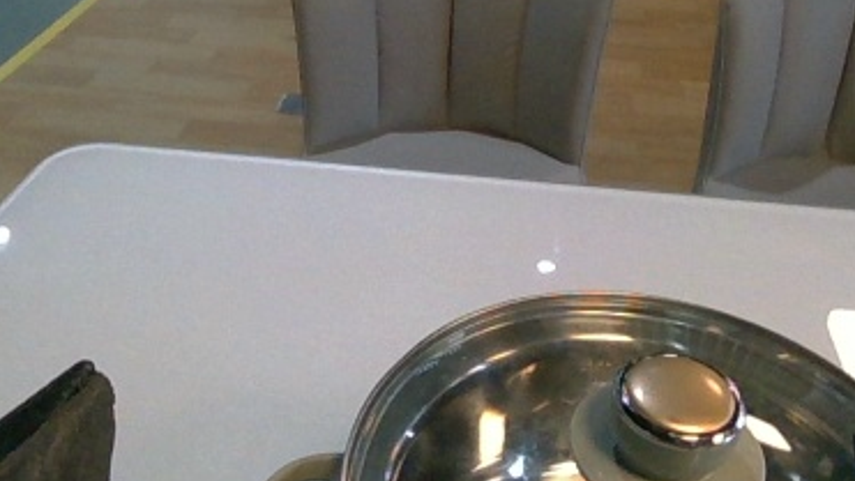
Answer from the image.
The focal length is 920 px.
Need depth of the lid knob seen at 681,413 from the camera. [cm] Estimated at 31.1 cm.
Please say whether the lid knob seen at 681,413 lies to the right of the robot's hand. Yes
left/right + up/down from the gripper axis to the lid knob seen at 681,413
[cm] Move the gripper 8.6 cm to the right and 14.7 cm down.
